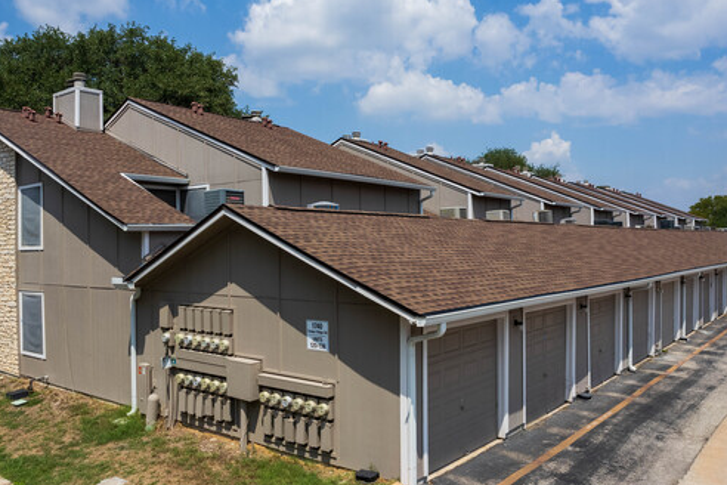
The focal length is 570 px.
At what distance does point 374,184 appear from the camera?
62.3 feet

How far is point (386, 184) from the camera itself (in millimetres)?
18997

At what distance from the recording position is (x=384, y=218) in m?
12.5

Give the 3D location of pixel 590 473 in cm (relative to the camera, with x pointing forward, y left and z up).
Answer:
(858, -340, -347)

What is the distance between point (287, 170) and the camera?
15.5 meters

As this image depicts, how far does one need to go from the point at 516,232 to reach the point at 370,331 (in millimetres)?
9308

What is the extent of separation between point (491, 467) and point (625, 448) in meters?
2.61

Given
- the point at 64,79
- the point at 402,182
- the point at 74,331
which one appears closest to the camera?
the point at 74,331

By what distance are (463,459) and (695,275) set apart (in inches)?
682

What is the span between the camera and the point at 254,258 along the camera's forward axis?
30.9 feet

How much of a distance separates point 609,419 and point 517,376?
7.97 feet

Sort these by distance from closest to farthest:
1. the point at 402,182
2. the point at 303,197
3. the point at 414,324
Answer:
the point at 414,324
the point at 303,197
the point at 402,182

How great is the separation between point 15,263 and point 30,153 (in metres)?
3.25

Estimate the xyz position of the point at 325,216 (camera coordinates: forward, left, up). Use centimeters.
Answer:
(1071, 72, 49)

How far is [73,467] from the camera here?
9.41m

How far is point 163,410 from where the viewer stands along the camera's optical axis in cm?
1104

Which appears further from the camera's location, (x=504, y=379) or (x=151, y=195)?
(x=151, y=195)

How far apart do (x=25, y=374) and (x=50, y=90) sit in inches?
850

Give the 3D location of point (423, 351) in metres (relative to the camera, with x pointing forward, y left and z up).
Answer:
(7.98, -0.84, -1.53)

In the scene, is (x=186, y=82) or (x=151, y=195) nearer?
(x=151, y=195)

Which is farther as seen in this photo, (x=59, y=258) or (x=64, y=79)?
(x=64, y=79)

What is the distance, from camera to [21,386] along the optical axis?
14.4 m

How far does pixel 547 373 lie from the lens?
11.6 m
